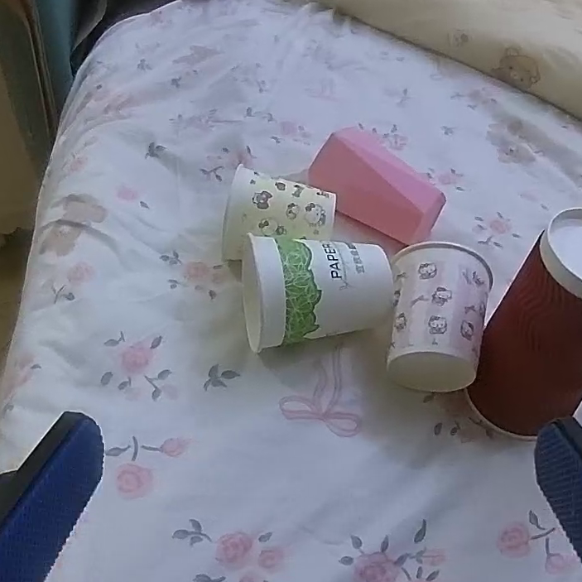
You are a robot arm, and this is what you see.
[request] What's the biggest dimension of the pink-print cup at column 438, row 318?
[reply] About 9.0 cm, I think.
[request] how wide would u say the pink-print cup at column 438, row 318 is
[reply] Around 5.5 cm across.
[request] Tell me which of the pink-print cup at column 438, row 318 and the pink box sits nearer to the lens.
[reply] The pink-print cup, I think.
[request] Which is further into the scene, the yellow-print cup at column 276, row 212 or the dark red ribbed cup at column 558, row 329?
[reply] The farther one is the yellow-print cup.
